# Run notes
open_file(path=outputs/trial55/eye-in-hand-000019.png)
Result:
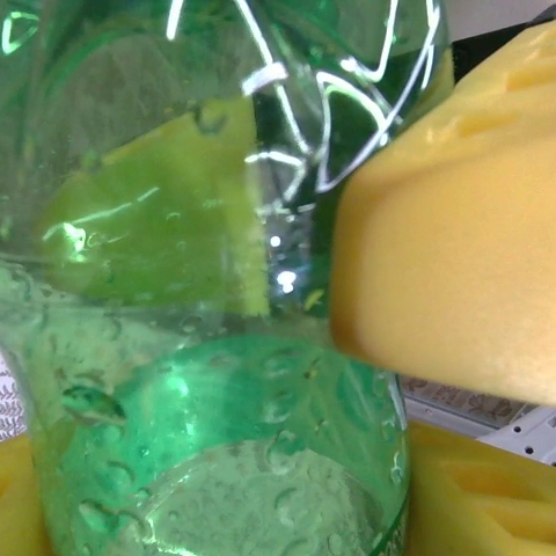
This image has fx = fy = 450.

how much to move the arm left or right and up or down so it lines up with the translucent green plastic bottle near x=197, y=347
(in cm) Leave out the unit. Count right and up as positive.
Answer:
-0.5, 4.1
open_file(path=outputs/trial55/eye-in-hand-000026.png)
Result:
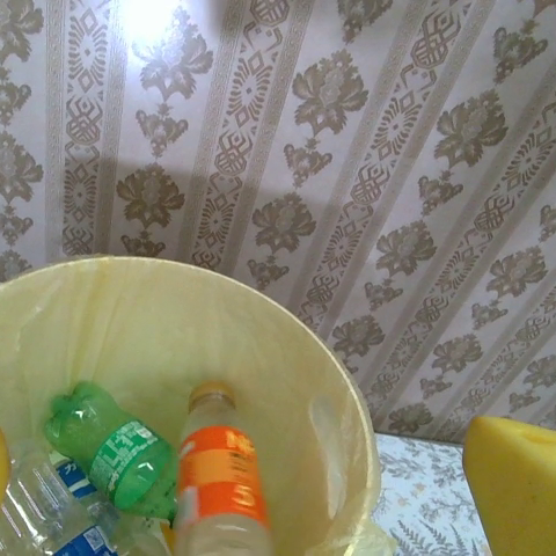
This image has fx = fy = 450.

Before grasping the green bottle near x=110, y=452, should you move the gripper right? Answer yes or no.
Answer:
No.
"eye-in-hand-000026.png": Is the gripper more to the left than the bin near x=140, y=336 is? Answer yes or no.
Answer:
No.
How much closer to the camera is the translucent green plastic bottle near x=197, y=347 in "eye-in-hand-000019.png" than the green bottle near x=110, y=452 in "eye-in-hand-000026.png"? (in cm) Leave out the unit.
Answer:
29.2
